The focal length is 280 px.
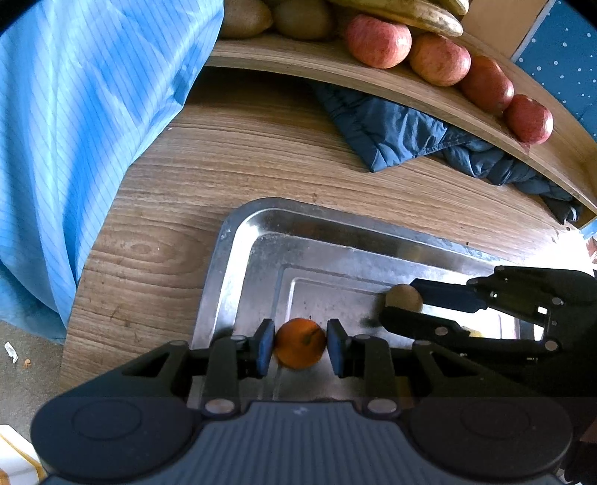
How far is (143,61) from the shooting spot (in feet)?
0.42

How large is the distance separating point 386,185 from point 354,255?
0.09m

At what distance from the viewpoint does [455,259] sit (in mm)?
210

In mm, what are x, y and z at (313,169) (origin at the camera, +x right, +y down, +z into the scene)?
(11, -76, 231)

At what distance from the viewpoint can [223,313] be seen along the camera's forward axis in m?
0.16

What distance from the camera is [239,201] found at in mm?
204

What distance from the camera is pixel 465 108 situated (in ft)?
0.74

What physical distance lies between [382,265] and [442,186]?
132 mm

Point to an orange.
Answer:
(300, 347)

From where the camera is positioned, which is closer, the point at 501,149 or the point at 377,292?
the point at 377,292

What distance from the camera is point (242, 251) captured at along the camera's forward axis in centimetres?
18.1

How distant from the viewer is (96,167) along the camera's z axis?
13.9 centimetres

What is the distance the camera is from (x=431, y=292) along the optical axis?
17.6 centimetres

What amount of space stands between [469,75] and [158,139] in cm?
33.0

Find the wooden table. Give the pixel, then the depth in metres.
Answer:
(156, 209), 0.188 metres

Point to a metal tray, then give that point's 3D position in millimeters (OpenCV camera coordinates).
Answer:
(238,261), at (-41, 2, 178)

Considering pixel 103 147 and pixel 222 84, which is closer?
pixel 103 147

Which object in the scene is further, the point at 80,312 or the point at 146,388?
the point at 80,312

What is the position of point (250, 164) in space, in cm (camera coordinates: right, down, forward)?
(-4.2, -7.9, 22.0)

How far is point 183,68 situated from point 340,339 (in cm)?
23.7
